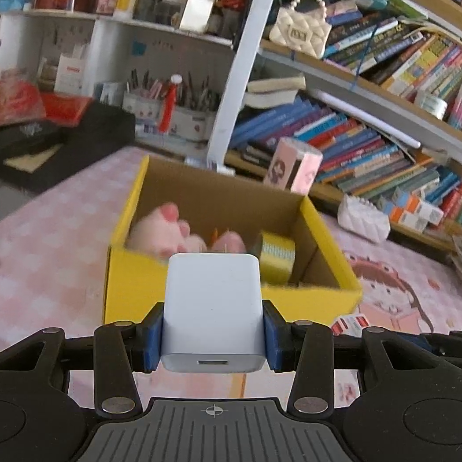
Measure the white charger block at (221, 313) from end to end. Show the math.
Real size: about 3.8 cm
Edges: (163, 313), (263, 313)
Apparent size = 263 - 163 = 100 px
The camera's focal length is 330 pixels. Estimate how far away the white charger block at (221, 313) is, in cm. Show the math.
Distance from the camera = focal length * real size / apparent size = 330 * 3.8 / 100 = 12.5 cm
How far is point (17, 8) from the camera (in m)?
0.711
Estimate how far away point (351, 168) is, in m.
0.774
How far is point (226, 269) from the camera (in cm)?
13.6
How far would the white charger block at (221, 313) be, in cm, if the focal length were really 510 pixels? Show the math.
Distance from the camera = focal length * real size / apparent size = 510 * 3.8 / 100 = 19.4 cm
